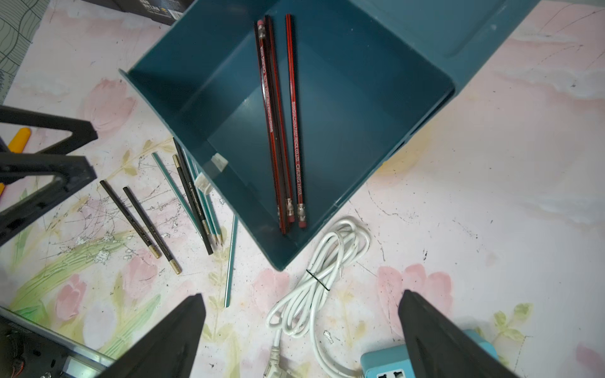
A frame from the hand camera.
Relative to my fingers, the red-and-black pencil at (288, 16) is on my left.
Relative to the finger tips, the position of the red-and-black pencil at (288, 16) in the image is higher.
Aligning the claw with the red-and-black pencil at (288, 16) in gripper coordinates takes 0.5 inches to the left and 5.2 inches up.
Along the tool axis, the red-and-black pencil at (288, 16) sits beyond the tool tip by 7.5 inches.
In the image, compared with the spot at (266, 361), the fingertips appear higher.
